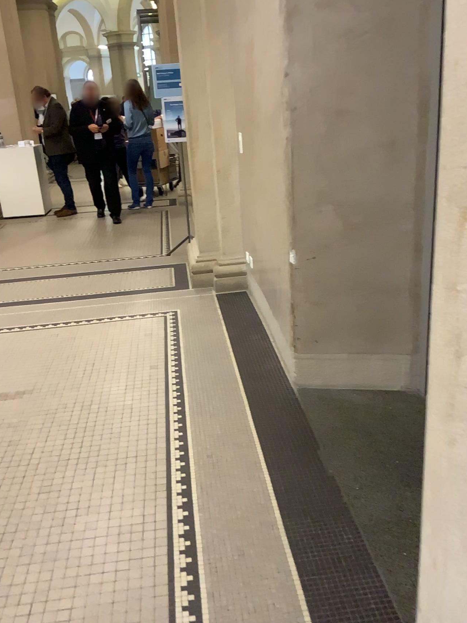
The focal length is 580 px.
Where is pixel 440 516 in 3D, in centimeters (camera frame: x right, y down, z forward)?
(34, 33, 95)

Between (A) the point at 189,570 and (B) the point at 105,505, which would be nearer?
(A) the point at 189,570

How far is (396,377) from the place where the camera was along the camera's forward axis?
9.84ft

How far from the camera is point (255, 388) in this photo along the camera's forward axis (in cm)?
310

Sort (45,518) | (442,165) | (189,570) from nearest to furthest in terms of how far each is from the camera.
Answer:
(442,165) < (189,570) < (45,518)

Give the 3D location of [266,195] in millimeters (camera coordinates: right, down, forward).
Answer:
(185, -658, 3259)

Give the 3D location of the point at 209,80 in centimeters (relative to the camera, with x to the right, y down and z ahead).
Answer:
(-18, -174, 433)

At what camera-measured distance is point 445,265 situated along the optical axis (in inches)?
32.5

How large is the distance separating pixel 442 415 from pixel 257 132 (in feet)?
9.52

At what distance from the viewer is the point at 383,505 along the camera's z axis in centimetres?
219

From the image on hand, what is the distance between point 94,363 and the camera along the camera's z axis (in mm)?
3540

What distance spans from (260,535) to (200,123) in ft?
11.1

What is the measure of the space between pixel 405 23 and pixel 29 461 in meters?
2.49

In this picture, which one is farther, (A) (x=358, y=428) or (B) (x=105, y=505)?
(A) (x=358, y=428)

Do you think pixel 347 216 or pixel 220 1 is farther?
pixel 220 1

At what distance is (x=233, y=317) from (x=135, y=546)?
2220 mm

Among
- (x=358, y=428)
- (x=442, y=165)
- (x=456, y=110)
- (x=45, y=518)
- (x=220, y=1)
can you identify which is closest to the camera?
(x=456, y=110)

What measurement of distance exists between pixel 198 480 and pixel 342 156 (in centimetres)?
156

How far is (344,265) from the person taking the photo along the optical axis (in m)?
2.82

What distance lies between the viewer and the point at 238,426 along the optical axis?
9.12 ft

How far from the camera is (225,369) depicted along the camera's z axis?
3.34m

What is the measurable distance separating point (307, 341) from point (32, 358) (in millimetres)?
1802

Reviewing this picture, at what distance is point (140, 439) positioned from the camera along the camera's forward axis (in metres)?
2.71
